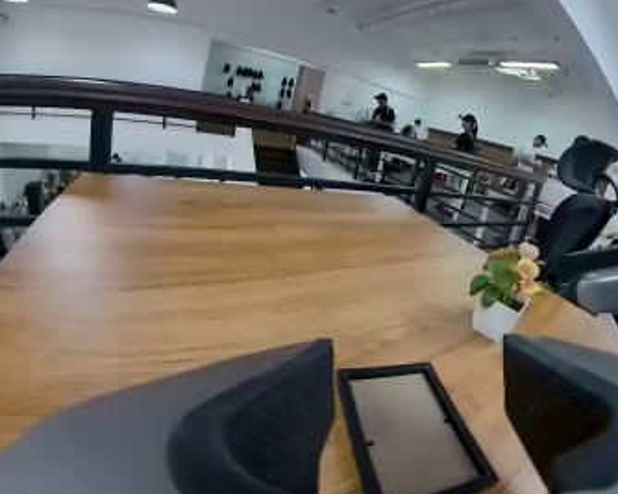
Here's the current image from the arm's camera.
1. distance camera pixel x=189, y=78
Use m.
About 4.99 m.
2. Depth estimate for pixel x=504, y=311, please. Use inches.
About 13 in.
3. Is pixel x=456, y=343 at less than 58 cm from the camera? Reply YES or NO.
YES.
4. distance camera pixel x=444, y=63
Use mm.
About 4377 mm.
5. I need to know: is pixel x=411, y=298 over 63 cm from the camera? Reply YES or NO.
NO.
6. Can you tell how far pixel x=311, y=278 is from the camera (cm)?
About 47 cm.
